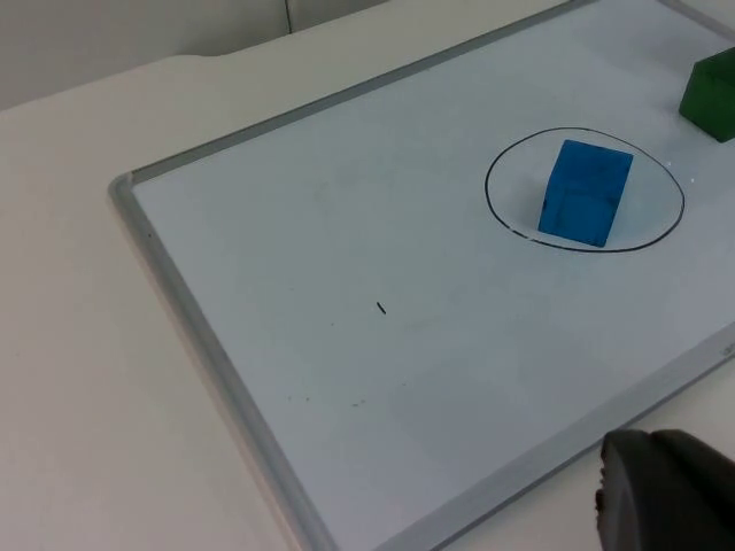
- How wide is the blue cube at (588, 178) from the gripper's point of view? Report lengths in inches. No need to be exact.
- Approximately 2 inches.
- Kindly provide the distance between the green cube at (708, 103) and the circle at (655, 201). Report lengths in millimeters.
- Approximately 107 millimeters.
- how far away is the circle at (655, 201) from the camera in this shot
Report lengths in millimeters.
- Approximately 540 millimeters.
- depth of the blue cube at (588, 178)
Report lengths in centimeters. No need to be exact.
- Approximately 48 centimeters.
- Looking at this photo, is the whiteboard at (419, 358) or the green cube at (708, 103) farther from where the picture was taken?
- The green cube.
